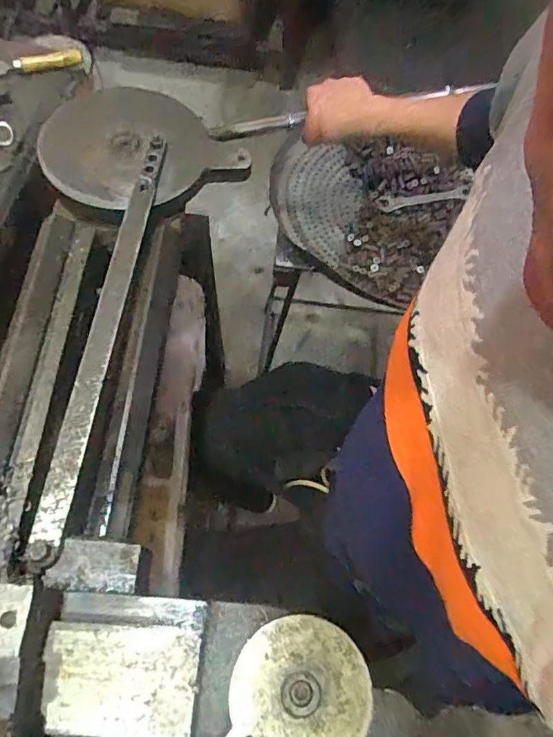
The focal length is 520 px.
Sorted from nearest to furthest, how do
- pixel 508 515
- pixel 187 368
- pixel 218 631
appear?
pixel 508 515
pixel 218 631
pixel 187 368

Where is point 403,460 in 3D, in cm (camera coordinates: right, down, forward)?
(8.9, 6.4, 36.4)

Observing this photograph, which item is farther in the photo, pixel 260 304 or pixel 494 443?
pixel 260 304

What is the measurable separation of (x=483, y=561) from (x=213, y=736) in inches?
9.96

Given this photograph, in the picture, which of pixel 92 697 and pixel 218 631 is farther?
pixel 218 631

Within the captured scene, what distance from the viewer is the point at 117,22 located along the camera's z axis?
1.799m

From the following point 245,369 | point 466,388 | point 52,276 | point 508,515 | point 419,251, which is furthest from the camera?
point 245,369

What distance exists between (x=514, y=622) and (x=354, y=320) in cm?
123.2

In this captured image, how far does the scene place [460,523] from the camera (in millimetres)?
283

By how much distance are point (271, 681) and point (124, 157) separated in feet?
1.794

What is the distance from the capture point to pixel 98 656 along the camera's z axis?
14.90 inches

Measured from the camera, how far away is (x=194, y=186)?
23.56 inches

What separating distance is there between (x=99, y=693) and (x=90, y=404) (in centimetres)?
22.5

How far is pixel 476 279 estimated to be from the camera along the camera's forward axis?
27.0 centimetres

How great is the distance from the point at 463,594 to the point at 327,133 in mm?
525

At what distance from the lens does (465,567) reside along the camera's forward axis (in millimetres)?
279

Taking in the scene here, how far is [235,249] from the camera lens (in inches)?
59.21

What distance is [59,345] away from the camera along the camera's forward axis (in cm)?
52.6

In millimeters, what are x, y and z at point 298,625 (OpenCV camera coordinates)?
(16, 190, 384)

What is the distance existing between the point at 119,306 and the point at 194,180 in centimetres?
18.0

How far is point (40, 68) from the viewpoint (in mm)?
687

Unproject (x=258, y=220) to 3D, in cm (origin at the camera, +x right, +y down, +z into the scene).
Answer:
(-5.2, -41.8, 146.8)

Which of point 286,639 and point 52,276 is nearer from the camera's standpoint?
point 286,639
